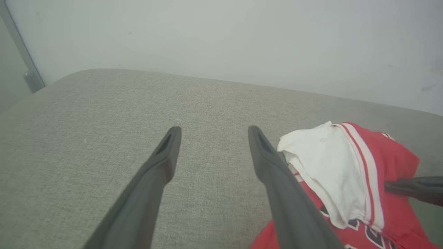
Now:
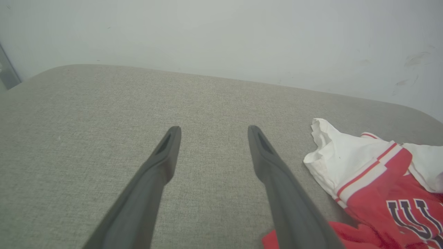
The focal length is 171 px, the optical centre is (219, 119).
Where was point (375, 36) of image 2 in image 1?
[397, 40]
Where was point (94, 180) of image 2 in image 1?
[119, 183]
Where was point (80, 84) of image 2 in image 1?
[103, 88]
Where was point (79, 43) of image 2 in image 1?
[100, 48]
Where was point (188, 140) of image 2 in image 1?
[210, 146]
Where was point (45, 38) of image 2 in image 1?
[69, 43]
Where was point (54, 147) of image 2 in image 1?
[81, 150]
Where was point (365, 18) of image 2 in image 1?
[387, 22]
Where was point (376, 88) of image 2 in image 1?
[397, 94]
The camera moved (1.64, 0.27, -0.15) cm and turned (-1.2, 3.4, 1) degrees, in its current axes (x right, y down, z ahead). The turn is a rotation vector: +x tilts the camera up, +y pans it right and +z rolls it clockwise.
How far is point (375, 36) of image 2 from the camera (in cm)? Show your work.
Same point in image 1: (397, 40)
Lens distortion: too large to triangulate
Estimated depth ≈ 52.6 cm
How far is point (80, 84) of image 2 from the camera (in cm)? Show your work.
Same point in image 1: (103, 88)
Lens distortion: small
Corrected for the turn = (103, 88) rotated by (1.2, -3.4, -1) degrees = (86, 85)
Shift in x = 86 - 80 = 6 px, too small to triangulate
Estimated depth ≈ 32.0 cm
